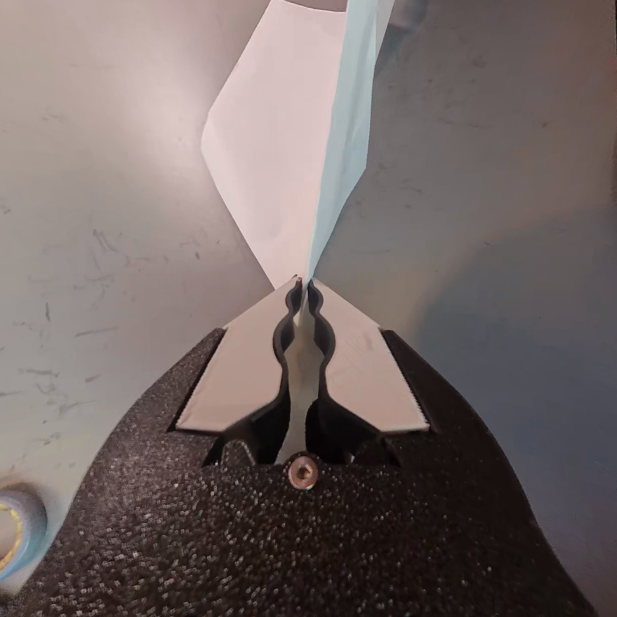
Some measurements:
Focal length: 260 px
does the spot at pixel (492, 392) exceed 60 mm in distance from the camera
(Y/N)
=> Y.
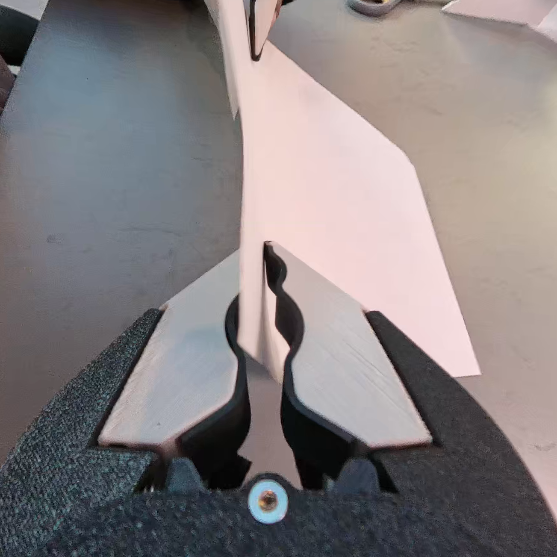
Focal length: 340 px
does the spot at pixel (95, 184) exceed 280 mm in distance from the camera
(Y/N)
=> N.
